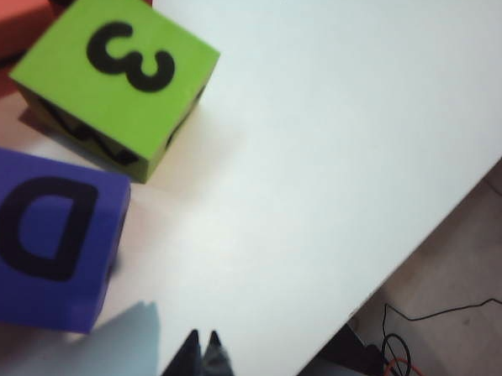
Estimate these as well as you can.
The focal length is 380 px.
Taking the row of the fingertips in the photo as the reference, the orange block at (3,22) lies above it.
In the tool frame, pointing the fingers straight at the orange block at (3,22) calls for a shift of 7 centimeters left and 7 centimeters up.
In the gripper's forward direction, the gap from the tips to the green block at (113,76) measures 7 centimeters.
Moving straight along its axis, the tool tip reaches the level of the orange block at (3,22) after 7 centimeters.
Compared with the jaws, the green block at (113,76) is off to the left.
